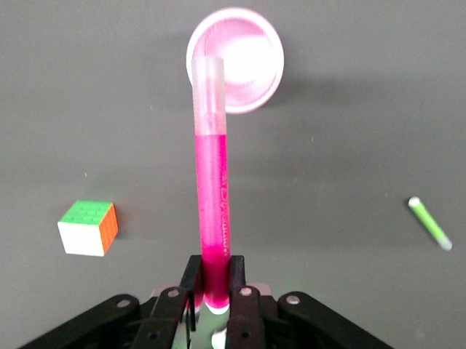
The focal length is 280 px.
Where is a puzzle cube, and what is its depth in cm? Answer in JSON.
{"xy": [88, 228], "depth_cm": 41.2}
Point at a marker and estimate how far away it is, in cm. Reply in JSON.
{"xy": [207, 68], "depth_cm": 13.1}
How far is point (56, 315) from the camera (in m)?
0.619
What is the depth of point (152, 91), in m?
0.368
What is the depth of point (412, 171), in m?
0.419
